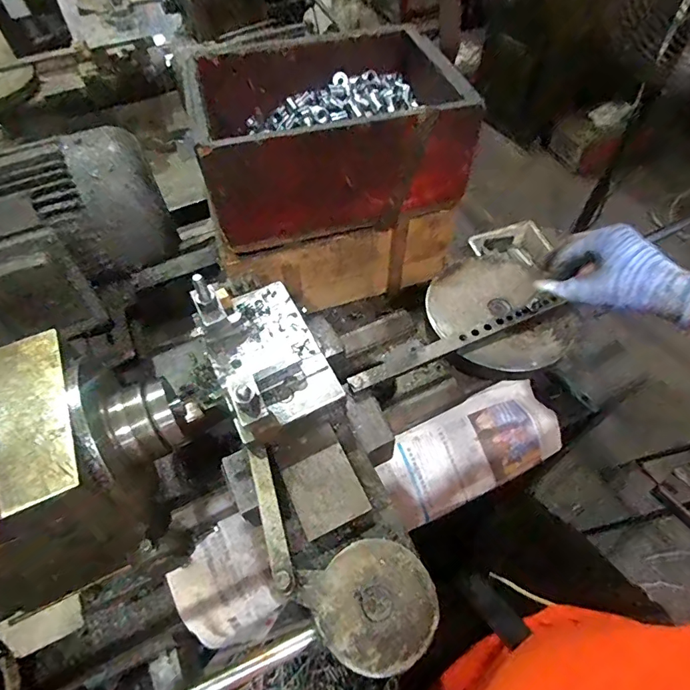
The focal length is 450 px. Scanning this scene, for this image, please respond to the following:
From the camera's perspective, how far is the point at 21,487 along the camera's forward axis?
315mm

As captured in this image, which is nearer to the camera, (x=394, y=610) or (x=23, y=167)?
(x=394, y=610)

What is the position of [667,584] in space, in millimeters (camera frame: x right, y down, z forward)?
(793, 588, 1101)

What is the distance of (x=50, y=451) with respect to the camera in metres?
0.331

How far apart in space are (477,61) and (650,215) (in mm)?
1178

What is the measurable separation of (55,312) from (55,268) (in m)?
0.058

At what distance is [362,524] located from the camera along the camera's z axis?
1.455 feet

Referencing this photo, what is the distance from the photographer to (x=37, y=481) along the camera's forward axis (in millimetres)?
318

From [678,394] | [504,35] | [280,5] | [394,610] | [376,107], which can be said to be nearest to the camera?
[394,610]

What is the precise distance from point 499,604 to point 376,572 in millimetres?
192

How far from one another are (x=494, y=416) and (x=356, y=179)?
367mm

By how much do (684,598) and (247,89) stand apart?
1.438 m

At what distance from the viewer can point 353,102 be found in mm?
640

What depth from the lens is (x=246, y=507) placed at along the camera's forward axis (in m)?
0.463

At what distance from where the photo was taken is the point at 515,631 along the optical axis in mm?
468

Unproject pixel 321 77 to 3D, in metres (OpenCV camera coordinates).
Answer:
(-0.034, -0.398, 0.666)

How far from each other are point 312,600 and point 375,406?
20.7 centimetres

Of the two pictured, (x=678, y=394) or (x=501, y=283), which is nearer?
(x=501, y=283)

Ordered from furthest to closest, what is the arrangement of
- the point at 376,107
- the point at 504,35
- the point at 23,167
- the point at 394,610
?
the point at 504,35
the point at 376,107
the point at 23,167
the point at 394,610

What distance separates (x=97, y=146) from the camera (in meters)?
0.574

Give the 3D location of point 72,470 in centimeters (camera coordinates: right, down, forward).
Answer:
(-19.5, 8.9, 32.1)

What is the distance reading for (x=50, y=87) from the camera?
104.5cm
